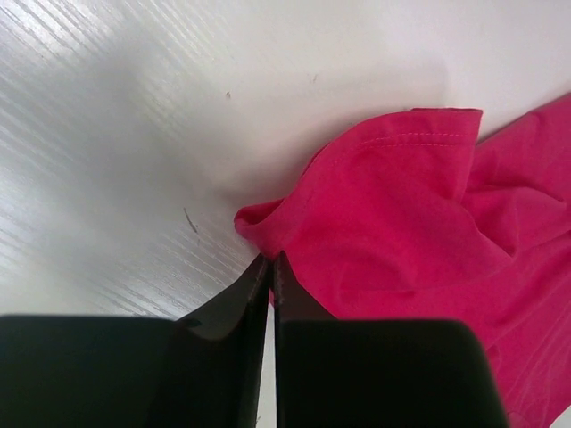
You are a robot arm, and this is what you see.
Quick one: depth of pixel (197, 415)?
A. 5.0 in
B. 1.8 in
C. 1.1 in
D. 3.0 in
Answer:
B
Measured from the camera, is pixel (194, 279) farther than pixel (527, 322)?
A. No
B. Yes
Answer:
A
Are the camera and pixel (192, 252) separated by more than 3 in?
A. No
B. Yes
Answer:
B
